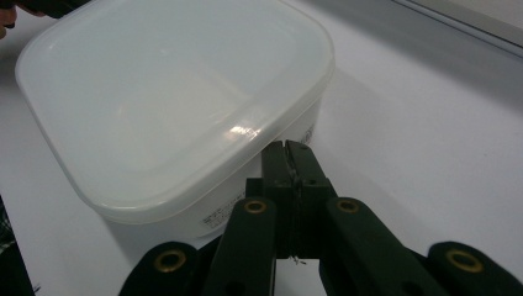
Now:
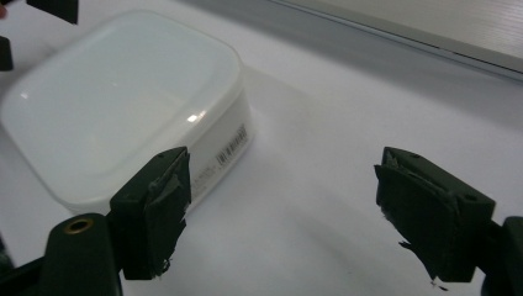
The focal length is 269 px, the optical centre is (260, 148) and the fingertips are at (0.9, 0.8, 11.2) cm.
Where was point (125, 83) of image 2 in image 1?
[178, 54]
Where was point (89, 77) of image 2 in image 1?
[132, 38]
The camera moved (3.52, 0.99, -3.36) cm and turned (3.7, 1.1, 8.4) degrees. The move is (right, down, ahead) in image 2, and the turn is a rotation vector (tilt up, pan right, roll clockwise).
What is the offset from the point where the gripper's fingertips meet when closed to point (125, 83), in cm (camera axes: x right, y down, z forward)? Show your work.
Same point in image 1: (178, 54)
Lens distortion: small
Without the rotation = (178, 54) rotated by (-3.7, -1.1, -8.4) degrees = (162, 86)
Shift in x = 162 - 125 = 37 px
Pixels from centre = 162 - 260 = -98 px
Depth = (focal length * move right - pixels from centre * move ahead) / shift = (269 * 3.52 - (-98) * (-3.36)) / 37 = (946.88 - 329.28) / 37 = 617.6 / 37 = 16.7 cm
Right of the camera = (x - centre x) * depth / focal length = (125 - 260) * 16.7 / 269 = -8.4 cm
Down from the camera = (y - centre y) * depth / focal length = (83 - 148) * 16.7 / 269 = -4.0 cm
From the fingertips = (right, down, depth) - fingertips = (-8.4, -4.0, 16.7) - (0.9, 0.8, 11.2) = (-9.3, -4.8, 5.5) cm
Between the fingers? no
